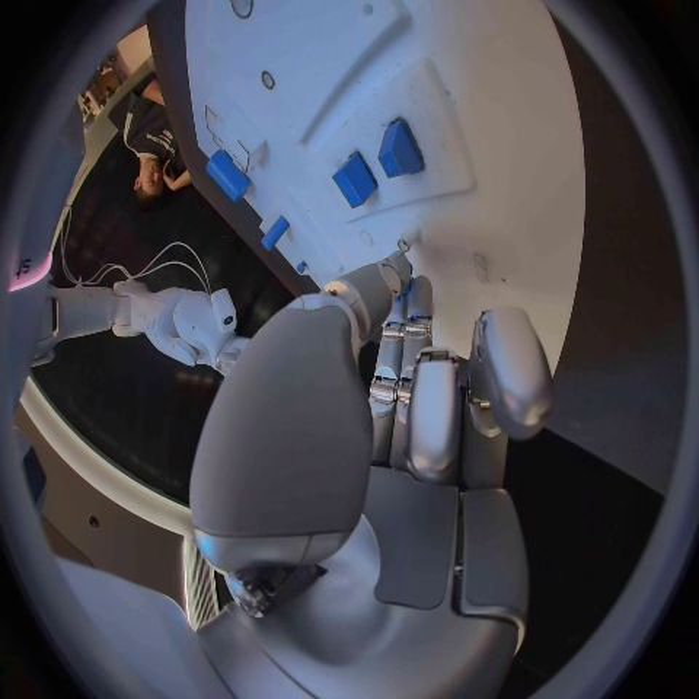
From where the picture was taken, pixel x=383, y=243 is about 16 cm away.
The board at x=511, y=219 sits 7 cm from the camera.
In this photo, of pixel x=519, y=294 and pixel x=411, y=146, the more distant one is pixel x=519, y=294.
Measured in 3D, the distance from pixel x=411, y=146 to the board at x=511, y=219 is 6 cm.
The range from the camera to pixel x=201, y=338 is 26 cm.
Pixel x=431, y=172 is at a depth of 8 cm.
From where the picture was taken, pixel x=450, y=203 is about 9 cm away.
From where the picture was taken, pixel x=446, y=197 is about 9 cm away.
